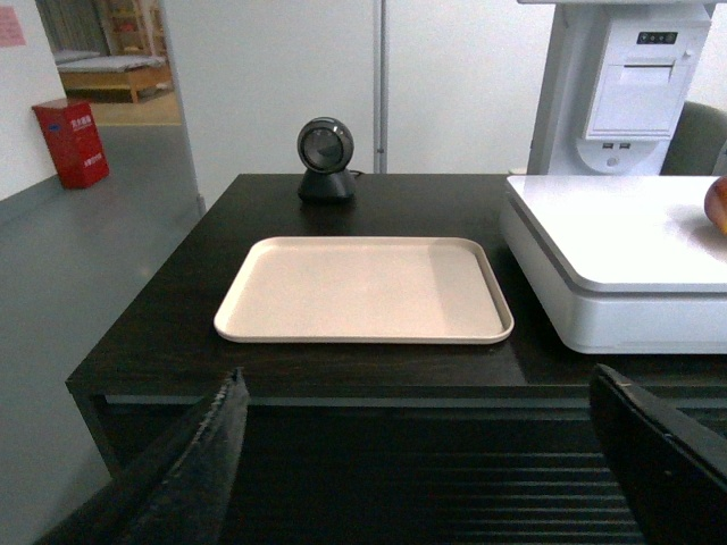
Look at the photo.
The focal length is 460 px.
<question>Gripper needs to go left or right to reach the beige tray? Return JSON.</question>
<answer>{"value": "left"}</answer>
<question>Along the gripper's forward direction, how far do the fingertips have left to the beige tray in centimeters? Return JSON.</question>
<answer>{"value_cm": 38.4}</answer>
